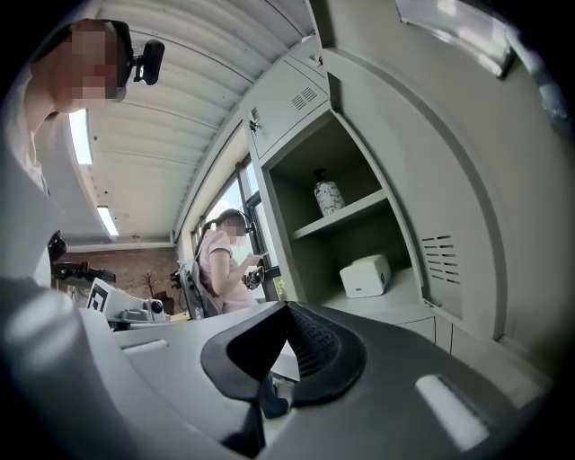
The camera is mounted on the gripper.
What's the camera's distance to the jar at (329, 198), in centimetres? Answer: 35.3 centimetres.
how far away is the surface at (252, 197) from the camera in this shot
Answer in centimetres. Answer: 151.8 centimetres.
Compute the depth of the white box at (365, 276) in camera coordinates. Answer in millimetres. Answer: 271 millimetres.
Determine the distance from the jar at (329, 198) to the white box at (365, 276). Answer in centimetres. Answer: 21.6 centimetres.
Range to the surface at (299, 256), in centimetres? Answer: 40.9 centimetres.
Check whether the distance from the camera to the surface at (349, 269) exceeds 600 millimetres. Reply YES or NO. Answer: NO.
